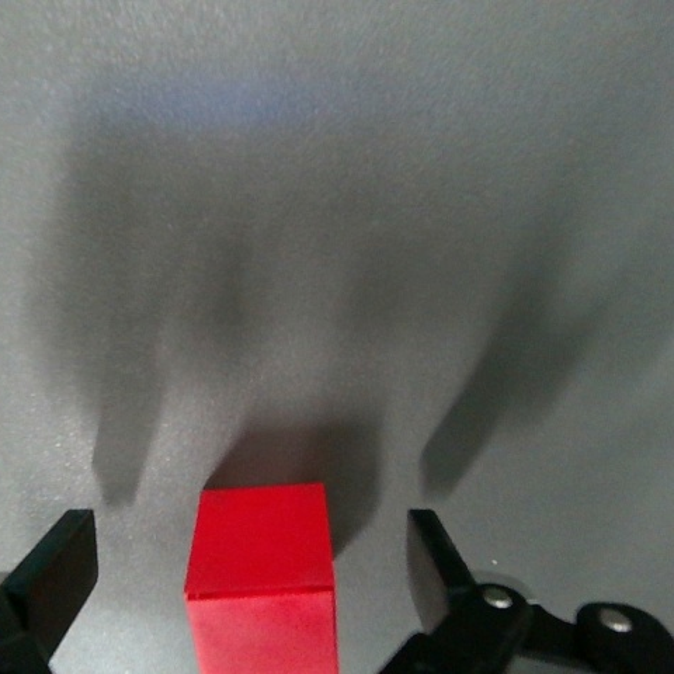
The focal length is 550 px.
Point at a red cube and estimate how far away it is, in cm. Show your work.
Location: (261, 569)
Edge pixels: (185, 584), (333, 578)
Size in pixels = sqrt((333 - 185)^2 + (584 - 578)^2) = 148 px
Real size ≈ 3.3 cm
Distance from the camera = focal length * real size / size in pixels = 550 * 3.3 / 148 = 12.3 cm
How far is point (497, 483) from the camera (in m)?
0.152
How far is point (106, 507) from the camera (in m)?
0.157
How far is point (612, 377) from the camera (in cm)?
13.8
